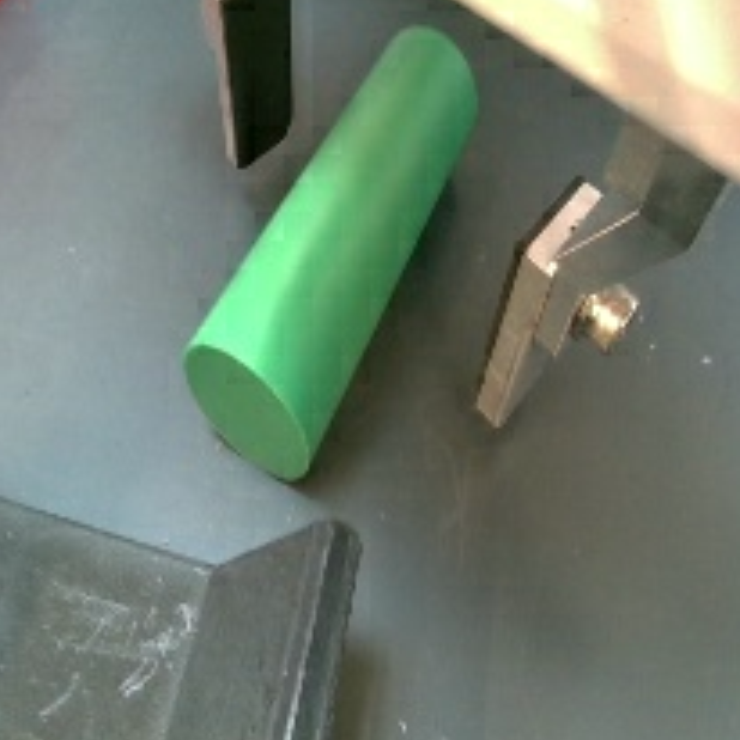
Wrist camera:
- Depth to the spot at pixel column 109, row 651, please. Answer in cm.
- Approximately 10.6 cm.
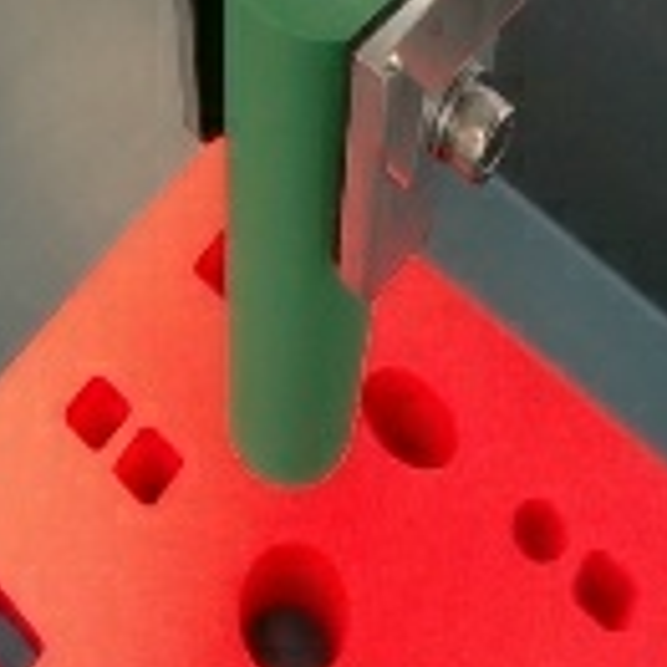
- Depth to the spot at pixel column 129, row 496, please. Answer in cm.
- Approximately 26.7 cm.
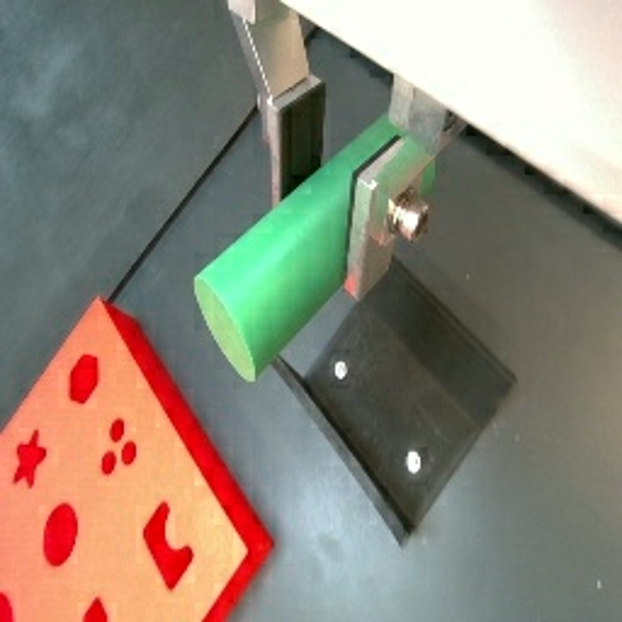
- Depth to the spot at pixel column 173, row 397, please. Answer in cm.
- Approximately 34.1 cm.
